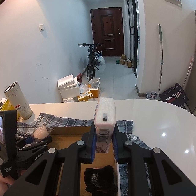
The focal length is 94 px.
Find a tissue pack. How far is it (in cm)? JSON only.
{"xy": [105, 114], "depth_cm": 9.4}
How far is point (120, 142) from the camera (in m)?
0.076
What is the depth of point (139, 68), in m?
1.383
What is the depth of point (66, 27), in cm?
122.7
